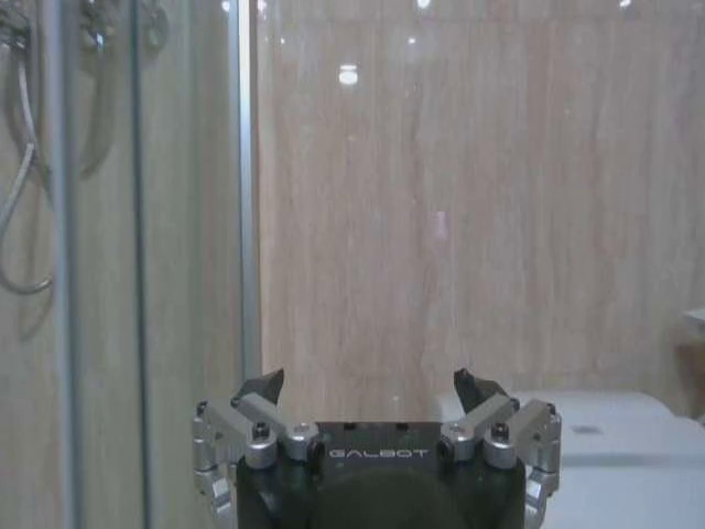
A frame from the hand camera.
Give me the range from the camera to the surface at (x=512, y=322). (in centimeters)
77.2 centimeters
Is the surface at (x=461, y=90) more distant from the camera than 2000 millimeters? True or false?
False
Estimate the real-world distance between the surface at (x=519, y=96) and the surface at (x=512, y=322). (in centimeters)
36.7 centimeters
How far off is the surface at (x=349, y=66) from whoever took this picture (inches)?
30.1 inches
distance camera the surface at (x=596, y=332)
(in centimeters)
76.8 centimeters
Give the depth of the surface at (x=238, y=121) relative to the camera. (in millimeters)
720 millimeters
